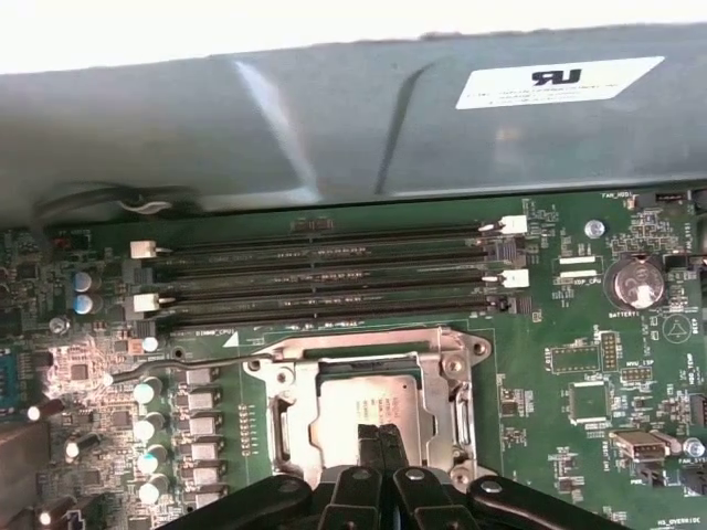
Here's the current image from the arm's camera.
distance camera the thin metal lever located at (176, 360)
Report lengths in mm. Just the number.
182
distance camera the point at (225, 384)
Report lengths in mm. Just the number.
183
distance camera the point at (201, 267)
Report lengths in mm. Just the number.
182
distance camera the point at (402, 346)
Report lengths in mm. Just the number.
180
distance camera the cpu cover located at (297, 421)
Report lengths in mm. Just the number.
175
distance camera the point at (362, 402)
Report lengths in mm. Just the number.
175
